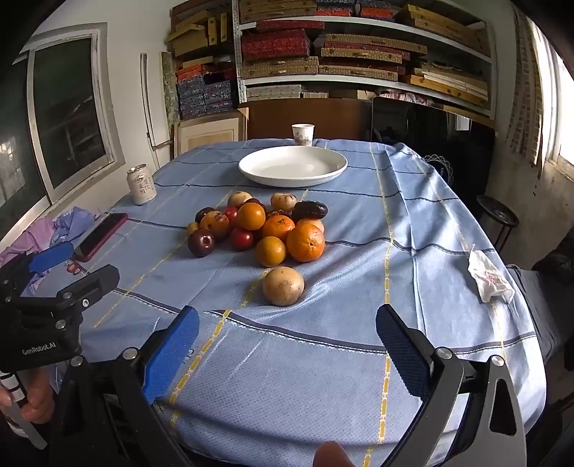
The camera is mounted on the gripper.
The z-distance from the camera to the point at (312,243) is 26.1 cm.
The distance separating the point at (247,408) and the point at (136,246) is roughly 30.6 cm.
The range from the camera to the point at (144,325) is 19.3 cm.
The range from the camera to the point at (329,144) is 69.1 cm.
